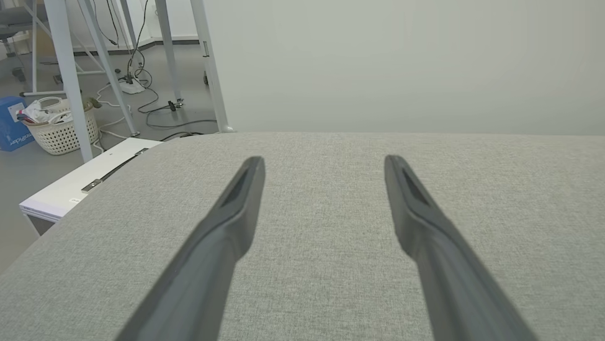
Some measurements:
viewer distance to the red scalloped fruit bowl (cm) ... Red scalloped fruit bowl not found
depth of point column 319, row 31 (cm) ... 60
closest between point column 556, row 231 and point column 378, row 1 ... point column 556, row 231
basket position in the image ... column 60, row 130
